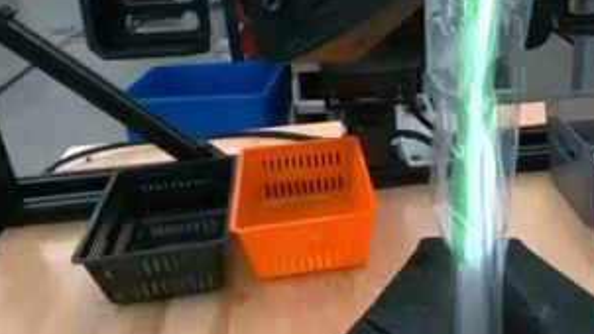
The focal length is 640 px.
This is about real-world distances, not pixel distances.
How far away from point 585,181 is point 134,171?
0.400 meters

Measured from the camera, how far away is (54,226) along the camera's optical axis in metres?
0.650

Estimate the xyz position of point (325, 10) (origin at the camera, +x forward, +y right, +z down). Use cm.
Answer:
(16.4, 0.8, -4.0)

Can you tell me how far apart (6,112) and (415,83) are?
3.093 meters

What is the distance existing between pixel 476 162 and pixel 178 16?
128mm

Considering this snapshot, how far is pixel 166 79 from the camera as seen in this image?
246.6 cm

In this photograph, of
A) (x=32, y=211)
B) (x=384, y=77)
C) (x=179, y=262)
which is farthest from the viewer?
(x=32, y=211)

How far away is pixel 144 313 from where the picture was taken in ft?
1.658

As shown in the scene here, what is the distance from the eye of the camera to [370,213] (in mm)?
490

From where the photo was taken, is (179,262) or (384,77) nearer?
(179,262)

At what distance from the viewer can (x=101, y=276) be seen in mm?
493

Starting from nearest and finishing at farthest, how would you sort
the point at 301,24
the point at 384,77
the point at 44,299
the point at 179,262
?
the point at 301,24, the point at 179,262, the point at 44,299, the point at 384,77

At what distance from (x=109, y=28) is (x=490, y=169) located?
5.31 inches

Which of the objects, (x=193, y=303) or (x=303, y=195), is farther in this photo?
(x=303, y=195)

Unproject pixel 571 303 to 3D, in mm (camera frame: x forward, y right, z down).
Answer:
(74, 34, 17)

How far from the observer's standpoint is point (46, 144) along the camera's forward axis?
2.883m

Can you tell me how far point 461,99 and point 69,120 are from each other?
318.6cm

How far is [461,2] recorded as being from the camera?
0.098 metres

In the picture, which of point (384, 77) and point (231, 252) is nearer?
point (231, 252)

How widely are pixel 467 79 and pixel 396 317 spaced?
0.043 meters

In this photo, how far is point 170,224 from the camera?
2.001ft

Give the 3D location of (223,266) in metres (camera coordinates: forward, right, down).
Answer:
(0.503, -0.054, 0.076)

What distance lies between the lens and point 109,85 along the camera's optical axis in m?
0.602
